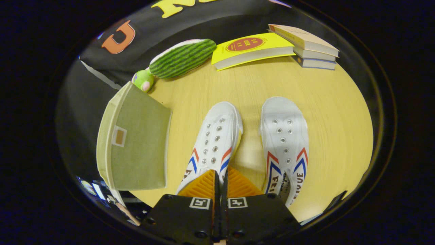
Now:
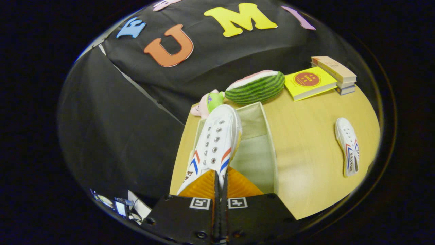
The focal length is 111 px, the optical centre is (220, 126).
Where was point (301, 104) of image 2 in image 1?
[224, 74]
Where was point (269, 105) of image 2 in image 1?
[185, 79]
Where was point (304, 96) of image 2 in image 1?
[230, 63]
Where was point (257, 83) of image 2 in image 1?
[168, 55]
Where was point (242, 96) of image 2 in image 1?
[157, 71]
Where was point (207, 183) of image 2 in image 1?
on the gripper
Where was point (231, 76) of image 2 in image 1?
hidden
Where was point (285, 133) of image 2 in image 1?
[184, 112]
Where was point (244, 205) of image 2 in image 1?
on the gripper
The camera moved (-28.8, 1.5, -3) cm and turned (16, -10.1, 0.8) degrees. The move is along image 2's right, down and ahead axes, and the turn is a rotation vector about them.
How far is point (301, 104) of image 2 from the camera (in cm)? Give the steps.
Match in image 1: (224, 74)
Lens distortion: too large to triangulate
Depth ~ 38.7 cm
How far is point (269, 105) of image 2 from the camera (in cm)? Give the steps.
Match in image 1: (185, 79)
Lens distortion: too large to triangulate
Depth ~ 47.2 cm
